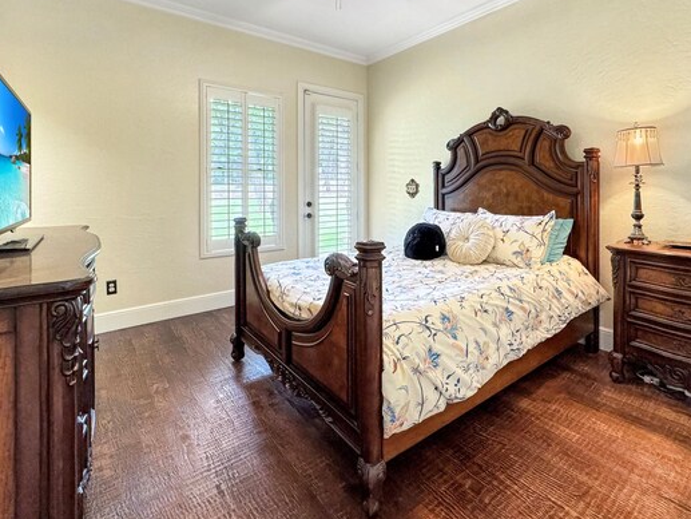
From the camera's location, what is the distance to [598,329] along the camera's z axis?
2.81m

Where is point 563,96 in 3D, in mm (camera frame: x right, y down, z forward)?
(1786, -1329, 2888)

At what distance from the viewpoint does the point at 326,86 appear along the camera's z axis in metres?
4.52

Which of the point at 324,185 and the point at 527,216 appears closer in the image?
the point at 527,216

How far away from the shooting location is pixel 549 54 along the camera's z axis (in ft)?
9.60

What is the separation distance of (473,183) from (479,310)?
77.6 inches

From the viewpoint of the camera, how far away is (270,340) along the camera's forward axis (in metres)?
2.36

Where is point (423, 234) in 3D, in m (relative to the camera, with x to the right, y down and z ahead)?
(0.63, -0.20, 2.98)

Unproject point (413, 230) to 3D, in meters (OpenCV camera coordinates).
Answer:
(0.57, -0.24, 3.07)

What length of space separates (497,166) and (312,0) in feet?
7.42

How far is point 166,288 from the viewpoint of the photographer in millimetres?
3785

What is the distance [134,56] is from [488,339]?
372 cm

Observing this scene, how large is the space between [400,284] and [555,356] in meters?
1.40

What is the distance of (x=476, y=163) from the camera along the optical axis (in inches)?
136

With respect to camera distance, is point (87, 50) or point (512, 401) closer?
point (512, 401)

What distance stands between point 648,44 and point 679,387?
7.36 ft

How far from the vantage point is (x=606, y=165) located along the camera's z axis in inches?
106

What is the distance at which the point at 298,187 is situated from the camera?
4448mm

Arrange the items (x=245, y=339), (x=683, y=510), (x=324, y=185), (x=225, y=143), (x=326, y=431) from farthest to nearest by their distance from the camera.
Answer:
(x=324, y=185)
(x=225, y=143)
(x=245, y=339)
(x=326, y=431)
(x=683, y=510)

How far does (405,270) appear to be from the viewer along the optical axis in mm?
2581

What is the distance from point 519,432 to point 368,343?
3.57ft

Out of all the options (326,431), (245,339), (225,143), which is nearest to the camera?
(326,431)

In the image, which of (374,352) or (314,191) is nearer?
(374,352)
